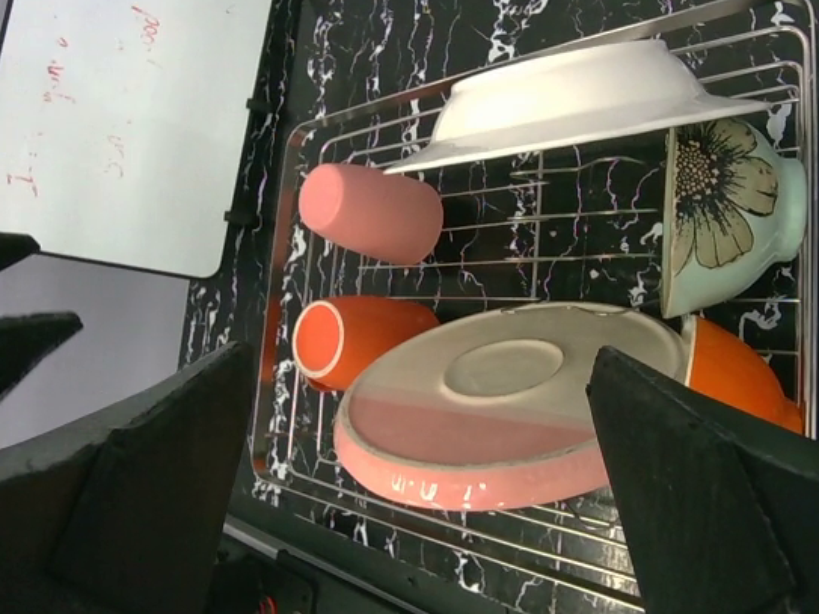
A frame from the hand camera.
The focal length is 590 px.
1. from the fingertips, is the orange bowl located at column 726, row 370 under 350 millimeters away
yes
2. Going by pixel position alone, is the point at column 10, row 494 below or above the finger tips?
below
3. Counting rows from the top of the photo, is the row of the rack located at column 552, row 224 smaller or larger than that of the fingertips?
smaller
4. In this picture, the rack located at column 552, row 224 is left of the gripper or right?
right
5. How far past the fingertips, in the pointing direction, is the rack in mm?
256 millimeters
